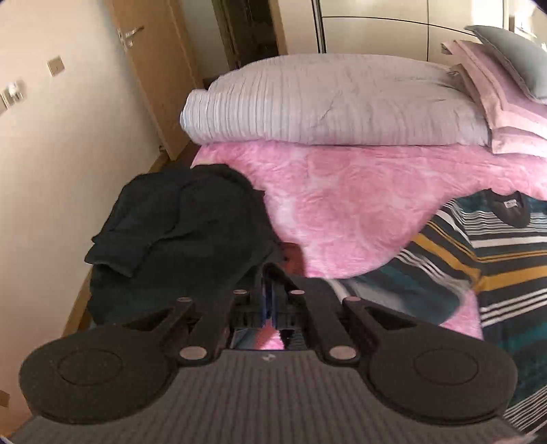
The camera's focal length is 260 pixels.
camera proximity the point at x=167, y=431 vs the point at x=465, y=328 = The point at x=167, y=431.
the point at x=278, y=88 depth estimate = 58.8 cm.
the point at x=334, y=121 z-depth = 56.8 cm.
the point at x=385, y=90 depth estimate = 57.4 cm.
